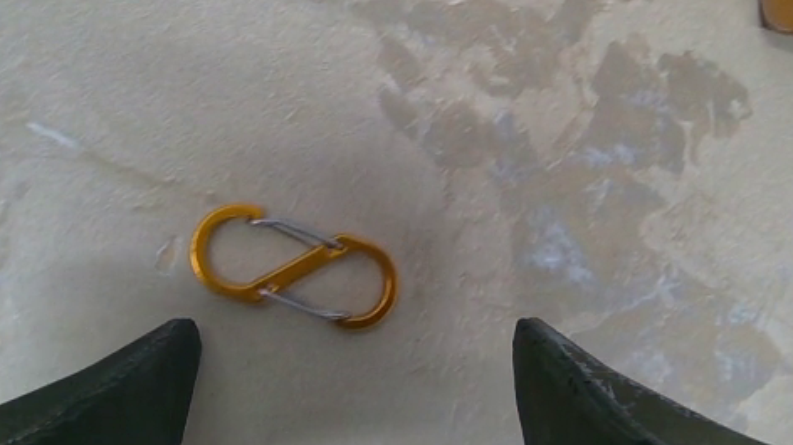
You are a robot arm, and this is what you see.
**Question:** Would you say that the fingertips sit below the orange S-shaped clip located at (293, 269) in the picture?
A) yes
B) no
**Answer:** A)

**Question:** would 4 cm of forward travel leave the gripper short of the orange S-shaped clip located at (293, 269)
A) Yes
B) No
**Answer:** B)

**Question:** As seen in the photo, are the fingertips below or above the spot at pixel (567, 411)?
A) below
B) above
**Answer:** B)

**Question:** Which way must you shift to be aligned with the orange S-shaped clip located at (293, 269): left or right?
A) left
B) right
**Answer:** A)

